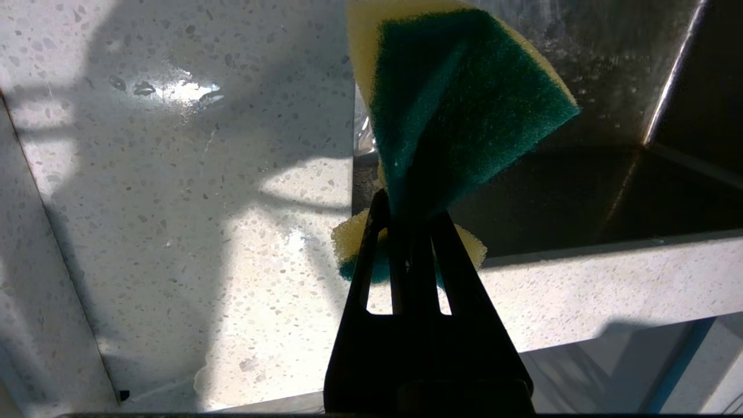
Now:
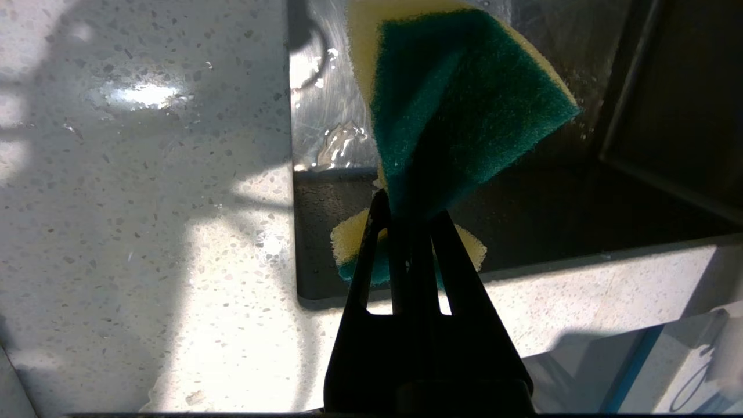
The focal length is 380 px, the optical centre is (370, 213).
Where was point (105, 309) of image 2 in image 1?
[172, 270]
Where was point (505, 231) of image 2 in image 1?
[551, 214]
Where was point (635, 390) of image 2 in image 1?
[680, 388]
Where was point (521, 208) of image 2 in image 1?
[566, 192]
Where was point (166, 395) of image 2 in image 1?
[222, 359]
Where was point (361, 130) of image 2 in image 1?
hidden
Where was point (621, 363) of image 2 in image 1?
[664, 360]
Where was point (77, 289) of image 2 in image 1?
[147, 250]
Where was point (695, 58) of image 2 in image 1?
out of view
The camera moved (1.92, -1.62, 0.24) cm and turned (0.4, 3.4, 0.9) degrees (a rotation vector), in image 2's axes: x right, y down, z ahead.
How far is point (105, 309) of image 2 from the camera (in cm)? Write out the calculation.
In image 1: (172, 270)
Lens distortion: small
With the camera's turn undone = (172, 270) rotated by (-0.4, -3.4, -0.9) degrees = (143, 278)
Disparity in x = 143 − 105 = 38 px
Pixels from centre = 143 − 370 = -227 px
Depth = (focal length × move right − pixels from centre × move ahead) / disparity = (380 × 1.92 − (-227) × 0.24) / 38 = (729.6 − (-54.48)) / 38 = 784.08 / 38 = 20.6 cm
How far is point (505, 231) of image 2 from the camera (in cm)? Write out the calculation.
In image 1: (551, 214)
Lens distortion: small
With the camera's turn undone = (551, 214) rotated by (-0.4, -3.4, -0.9) degrees = (524, 214)
Disparity in x = 524 − 505 = 19 px
Pixels from centre = 524 − 370 = 154 px
Depth = (focal length × move right − pixels from centre × move ahead) / disparity = (380 × 1.92 − 154 × 0.24) / 19 = (729.6 − 36.96) / 19 = 692.64 / 19 = 36.5 cm
